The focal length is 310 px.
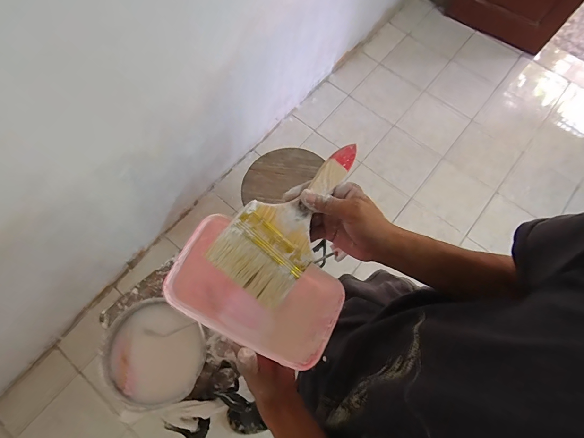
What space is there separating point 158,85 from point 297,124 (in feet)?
2.42

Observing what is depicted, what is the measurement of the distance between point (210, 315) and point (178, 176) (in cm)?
97.2

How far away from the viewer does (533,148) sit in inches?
62.19

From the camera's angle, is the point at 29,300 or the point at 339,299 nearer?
the point at 339,299

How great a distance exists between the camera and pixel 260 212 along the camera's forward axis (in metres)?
0.33

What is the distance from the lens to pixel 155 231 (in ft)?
4.46

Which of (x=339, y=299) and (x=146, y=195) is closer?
(x=339, y=299)

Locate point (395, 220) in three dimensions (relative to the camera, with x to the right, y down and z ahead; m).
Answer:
(0.449, 0.007, 1.363)

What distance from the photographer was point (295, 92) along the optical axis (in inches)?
61.62

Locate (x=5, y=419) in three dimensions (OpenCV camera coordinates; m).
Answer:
(-1.057, 0.743, 1.162)

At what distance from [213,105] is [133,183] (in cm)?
44.2

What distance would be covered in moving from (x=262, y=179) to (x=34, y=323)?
3.229 ft

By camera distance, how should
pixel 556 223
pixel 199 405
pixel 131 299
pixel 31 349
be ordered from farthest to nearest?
pixel 31 349
pixel 131 299
pixel 199 405
pixel 556 223

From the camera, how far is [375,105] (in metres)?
1.62

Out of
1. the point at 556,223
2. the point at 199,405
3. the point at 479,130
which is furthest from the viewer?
the point at 479,130

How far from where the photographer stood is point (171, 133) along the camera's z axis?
1118 millimetres

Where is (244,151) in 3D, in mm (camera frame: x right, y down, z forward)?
(-228, -328, 1524)

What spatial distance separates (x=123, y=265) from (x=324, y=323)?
4.011 feet

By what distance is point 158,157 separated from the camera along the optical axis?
109.8 centimetres

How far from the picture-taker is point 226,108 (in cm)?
132.8

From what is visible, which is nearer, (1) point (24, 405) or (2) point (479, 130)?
(1) point (24, 405)

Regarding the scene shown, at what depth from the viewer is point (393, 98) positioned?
1636 mm

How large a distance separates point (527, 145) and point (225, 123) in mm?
1491
